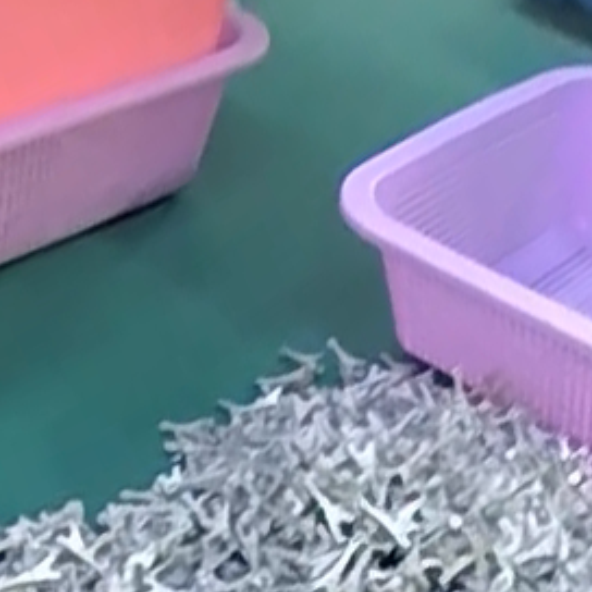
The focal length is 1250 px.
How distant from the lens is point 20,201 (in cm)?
49.5

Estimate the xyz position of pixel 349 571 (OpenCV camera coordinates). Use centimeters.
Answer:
(1.5, 7.5, 34.1)

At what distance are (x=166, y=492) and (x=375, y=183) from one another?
0.477 feet

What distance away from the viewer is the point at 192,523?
0.383 m

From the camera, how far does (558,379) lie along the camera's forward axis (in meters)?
0.441

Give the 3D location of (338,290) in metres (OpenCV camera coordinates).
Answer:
(0.019, -0.002, 0.548)

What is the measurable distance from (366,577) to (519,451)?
3.46 inches

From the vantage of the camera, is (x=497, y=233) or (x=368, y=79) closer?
(x=497, y=233)

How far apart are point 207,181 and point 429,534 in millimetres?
272

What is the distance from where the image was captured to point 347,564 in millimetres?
343

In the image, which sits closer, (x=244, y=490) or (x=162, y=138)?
(x=244, y=490)

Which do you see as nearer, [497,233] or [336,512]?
[336,512]

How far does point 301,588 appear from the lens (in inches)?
13.50

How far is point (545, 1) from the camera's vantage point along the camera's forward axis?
807 mm

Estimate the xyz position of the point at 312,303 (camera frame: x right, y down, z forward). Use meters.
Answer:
(0.007, 0.003, 0.533)

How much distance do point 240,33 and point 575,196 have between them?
17.0cm

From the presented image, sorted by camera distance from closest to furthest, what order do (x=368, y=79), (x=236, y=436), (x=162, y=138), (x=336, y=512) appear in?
(x=336, y=512) → (x=236, y=436) → (x=162, y=138) → (x=368, y=79)

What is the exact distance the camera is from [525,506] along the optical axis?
35.8 cm

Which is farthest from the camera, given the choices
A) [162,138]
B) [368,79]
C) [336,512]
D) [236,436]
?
[368,79]

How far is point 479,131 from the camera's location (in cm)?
51.2

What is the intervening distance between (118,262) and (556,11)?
398mm

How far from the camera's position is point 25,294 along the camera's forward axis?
515 mm

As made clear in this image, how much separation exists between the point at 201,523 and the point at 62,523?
44mm
